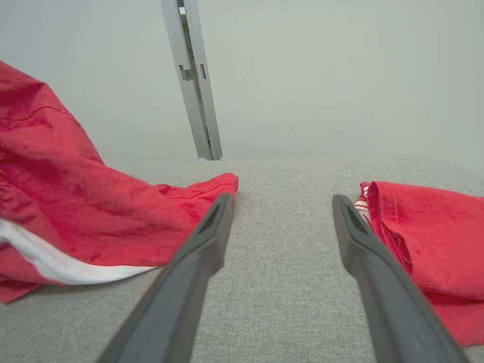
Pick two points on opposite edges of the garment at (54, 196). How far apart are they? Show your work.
Actual span ≈ 16.7 cm
Endpoints: (4, 301), (85, 134)
Span in pixels = sqrt((85 - 4)^2 + (301 - 134)^2) = 186 px
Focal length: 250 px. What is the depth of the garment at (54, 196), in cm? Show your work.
Distance from the camera = focal length * actual span / span in pixels = 250 * 16.7 / 186 = 22.4 cm
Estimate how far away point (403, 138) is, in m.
0.730
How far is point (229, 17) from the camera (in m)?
0.589
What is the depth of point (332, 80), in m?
0.655
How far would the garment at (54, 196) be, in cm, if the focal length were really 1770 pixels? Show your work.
Distance from the camera = focal length * actual span / span in pixels = 1770 * 16.7 / 186 = 158.9 cm
